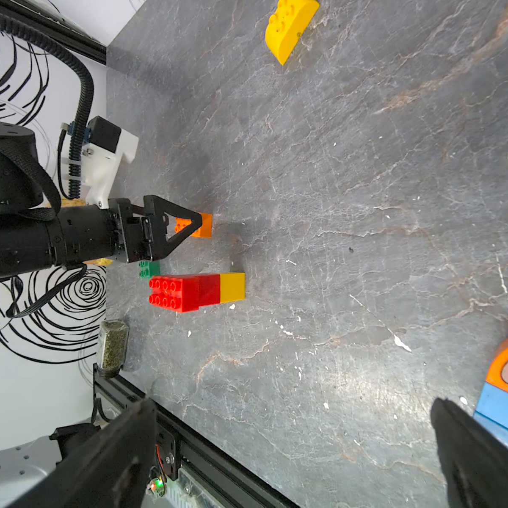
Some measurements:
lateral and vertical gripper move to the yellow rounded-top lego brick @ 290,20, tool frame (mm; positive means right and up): (-8, 158)
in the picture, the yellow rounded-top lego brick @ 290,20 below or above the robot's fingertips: above
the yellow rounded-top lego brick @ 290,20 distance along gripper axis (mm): 297
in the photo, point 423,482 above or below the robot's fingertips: below
